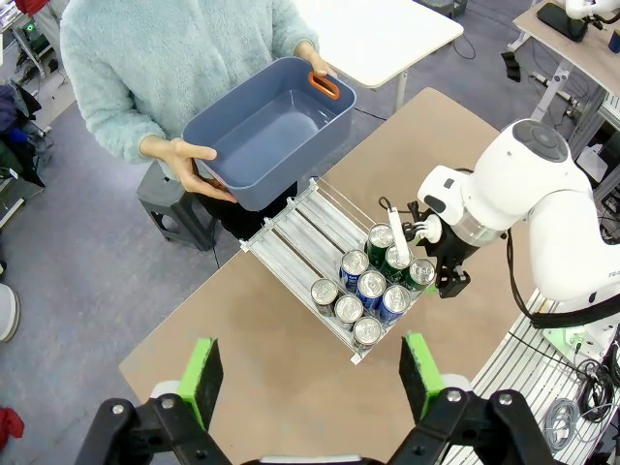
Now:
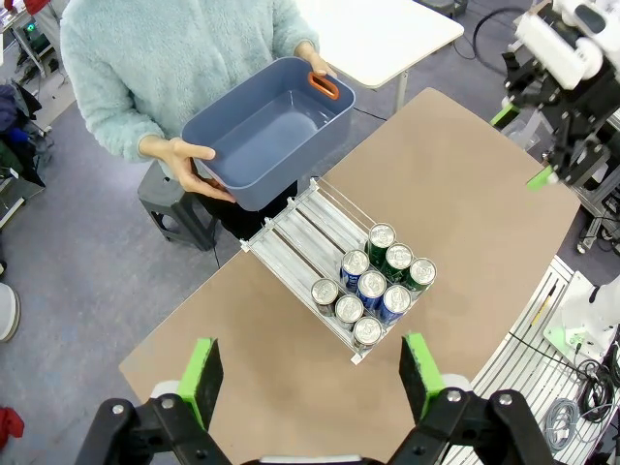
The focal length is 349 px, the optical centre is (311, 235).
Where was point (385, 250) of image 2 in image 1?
[384, 250]
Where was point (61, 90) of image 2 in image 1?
[61, 90]
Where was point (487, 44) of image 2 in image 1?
[487, 43]
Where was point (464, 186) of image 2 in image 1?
hidden
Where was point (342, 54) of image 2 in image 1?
[341, 54]
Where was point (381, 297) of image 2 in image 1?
[380, 297]
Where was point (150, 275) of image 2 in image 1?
[150, 275]
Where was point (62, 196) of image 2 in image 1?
[62, 196]
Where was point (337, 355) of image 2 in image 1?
[337, 355]
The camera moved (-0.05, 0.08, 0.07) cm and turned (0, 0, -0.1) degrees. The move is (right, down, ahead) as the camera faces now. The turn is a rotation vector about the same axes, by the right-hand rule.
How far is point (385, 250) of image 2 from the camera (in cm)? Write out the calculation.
Same point in image 1: (384, 250)
Lens distortion: small
Corrected for the turn = (384, 250) rotated by (0, 0, 0.1) degrees = (384, 250)
Disparity in x = 384 - 385 = -1 px, too small to triangulate
Estimated depth ≈ 65.5 cm
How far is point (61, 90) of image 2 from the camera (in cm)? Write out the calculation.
Same point in image 1: (61, 90)
Lens distortion: too large to triangulate
Estimated depth ≈ 258.0 cm
